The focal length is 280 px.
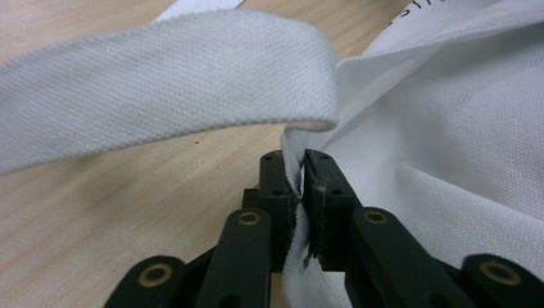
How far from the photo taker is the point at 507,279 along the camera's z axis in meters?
0.055

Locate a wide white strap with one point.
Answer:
(159, 84)

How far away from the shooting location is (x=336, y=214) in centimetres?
7.7

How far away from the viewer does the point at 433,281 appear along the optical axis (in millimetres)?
50

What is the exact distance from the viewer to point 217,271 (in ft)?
0.177
